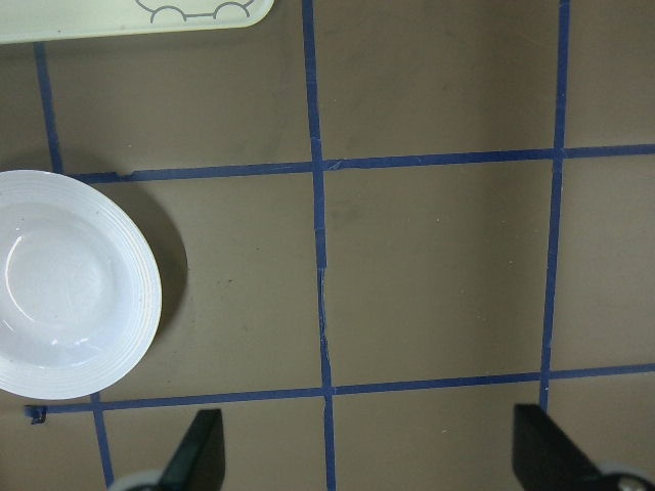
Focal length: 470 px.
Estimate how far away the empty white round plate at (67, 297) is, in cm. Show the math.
Real span ≈ 21.3 cm
Edge pixels: (80, 182), (80, 396)
Span in the image = 396 - 182 = 214 px
Depth = focal length * real span / span in the image = 470 * 21.3 / 214 = 46.8 cm
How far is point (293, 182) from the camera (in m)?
0.462
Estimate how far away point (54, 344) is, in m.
0.474
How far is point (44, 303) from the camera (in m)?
0.470
